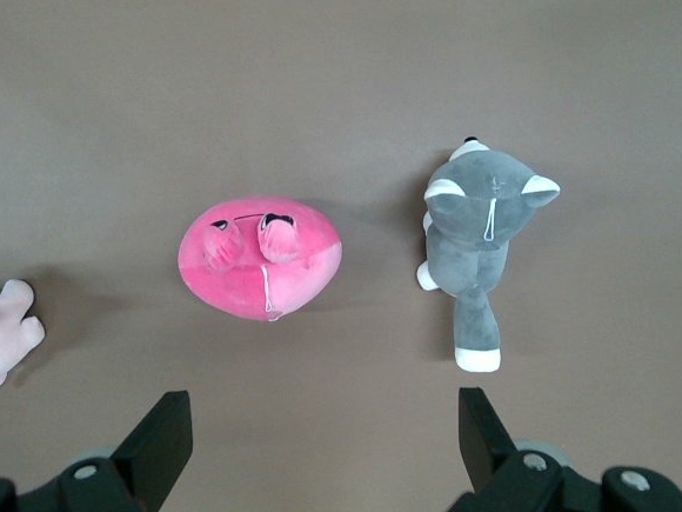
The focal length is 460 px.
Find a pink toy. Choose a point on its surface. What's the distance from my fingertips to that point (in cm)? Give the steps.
Where the fingertips would meet: at (325, 397), depth ≈ 16.4 cm
Pink toy: at (256, 256), depth ≈ 46.9 cm
Ahead = object depth − fingertip depth = 46.9 − 16.4 = 30.5 cm
Right of the fingertips ≈ -9.1 cm
Down from the fingertips ≈ -3.4 cm
Distance = √(ahead² + right² + down²) = √(30.5² + (-9.1)² + (-3.4)²) = 32.0 cm
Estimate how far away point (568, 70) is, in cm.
61.7
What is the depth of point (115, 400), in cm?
63.5
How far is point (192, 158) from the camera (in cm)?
61.5
